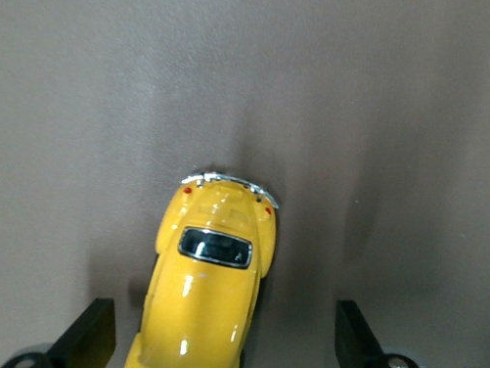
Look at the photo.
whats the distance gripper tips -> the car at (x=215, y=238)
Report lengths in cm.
5.5 cm.

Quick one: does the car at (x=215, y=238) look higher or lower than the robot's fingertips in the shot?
Higher.

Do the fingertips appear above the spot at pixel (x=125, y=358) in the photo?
Yes.

